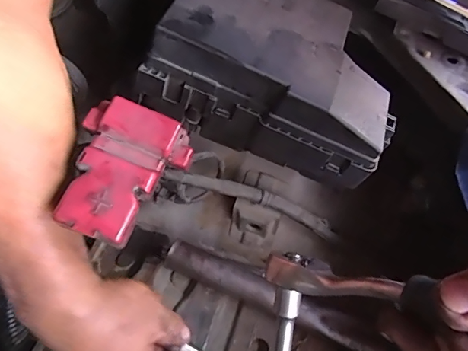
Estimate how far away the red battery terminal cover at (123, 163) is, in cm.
30.8
